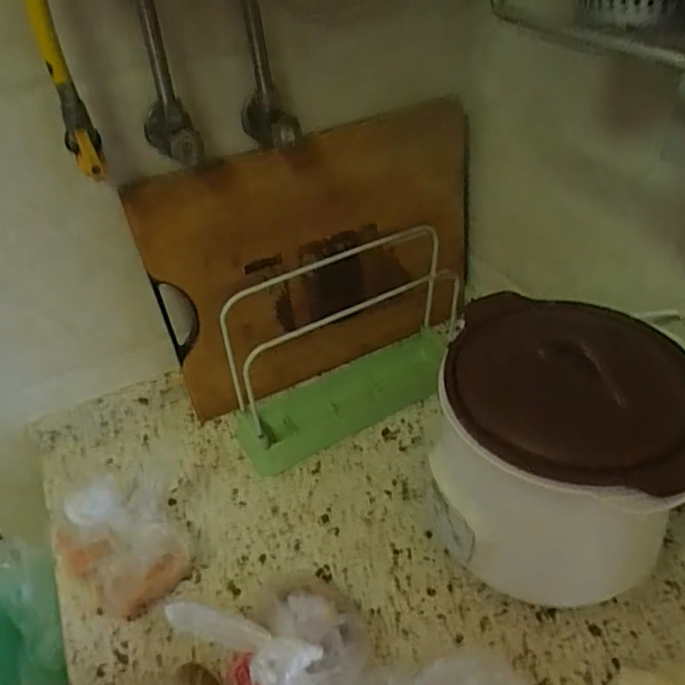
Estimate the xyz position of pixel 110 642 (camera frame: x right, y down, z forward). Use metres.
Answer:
(-0.209, 0.270, 0.544)

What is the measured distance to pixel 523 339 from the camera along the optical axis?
48.4cm

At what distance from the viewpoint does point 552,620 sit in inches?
20.87

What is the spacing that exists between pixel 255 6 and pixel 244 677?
0.588m

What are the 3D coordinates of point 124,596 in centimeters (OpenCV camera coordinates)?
(-19.4, 22.6, 53.9)

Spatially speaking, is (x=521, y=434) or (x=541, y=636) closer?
(x=521, y=434)

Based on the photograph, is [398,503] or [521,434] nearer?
[521,434]

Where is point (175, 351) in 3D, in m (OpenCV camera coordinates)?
(-0.197, 0.010, 0.712)

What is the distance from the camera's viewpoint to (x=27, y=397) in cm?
66.1

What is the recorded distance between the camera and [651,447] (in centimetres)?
41.0

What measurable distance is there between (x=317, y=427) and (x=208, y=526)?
0.162 meters

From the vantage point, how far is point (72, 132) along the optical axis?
0.517 m

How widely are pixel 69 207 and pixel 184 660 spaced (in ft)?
1.371

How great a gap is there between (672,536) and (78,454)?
0.642m

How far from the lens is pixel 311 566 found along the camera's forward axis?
586 millimetres

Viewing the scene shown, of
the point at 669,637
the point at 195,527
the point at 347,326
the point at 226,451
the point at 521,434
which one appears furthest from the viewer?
the point at 347,326

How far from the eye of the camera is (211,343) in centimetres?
70.3

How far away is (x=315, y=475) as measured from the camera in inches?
26.39

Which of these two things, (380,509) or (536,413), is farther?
(380,509)

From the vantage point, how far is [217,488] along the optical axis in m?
0.660

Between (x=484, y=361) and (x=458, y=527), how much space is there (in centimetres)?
14.3

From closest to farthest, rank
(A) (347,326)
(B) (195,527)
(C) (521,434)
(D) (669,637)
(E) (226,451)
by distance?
(C) (521,434) → (D) (669,637) → (B) (195,527) → (E) (226,451) → (A) (347,326)

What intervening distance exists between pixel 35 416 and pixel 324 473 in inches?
13.20
